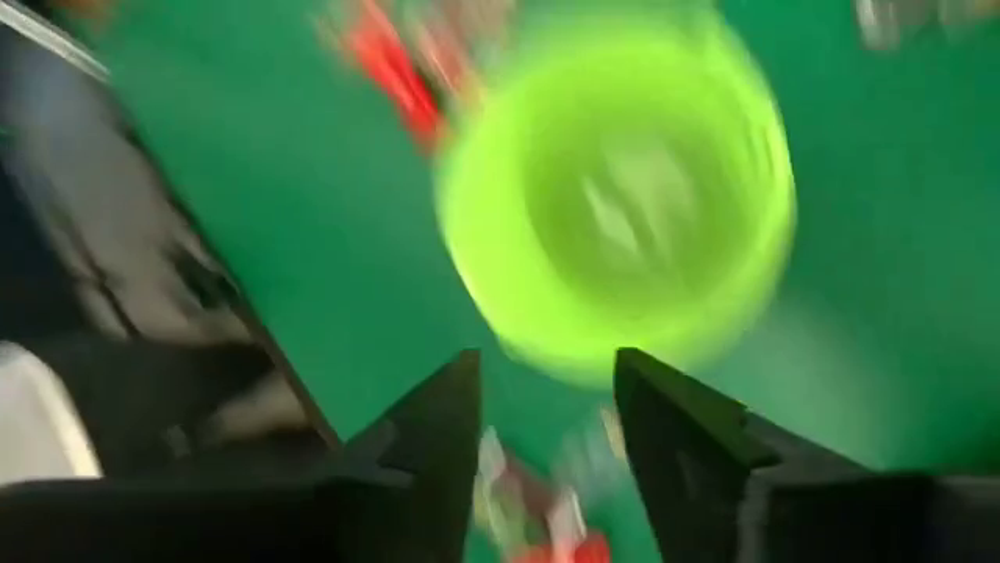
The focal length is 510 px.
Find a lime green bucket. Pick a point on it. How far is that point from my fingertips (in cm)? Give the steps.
Where the fingertips would meet: at (559, 370), depth ≈ 10.9 cm
Lime green bucket: at (585, 291), depth ≈ 24.7 cm
Ahead = object depth − fingertip depth = 24.7 − 10.9 = 13.8 cm
Right of the fingertips ≈ 2.6 cm
Down from the fingertips ≈ -1.5 cm
Straight-line distance = √(ahead² + right² + down²) = √(13.8² + 2.6² + (-1.5)²) = 14.1 cm
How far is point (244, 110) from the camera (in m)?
0.445
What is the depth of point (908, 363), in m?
0.266
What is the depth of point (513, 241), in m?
0.255
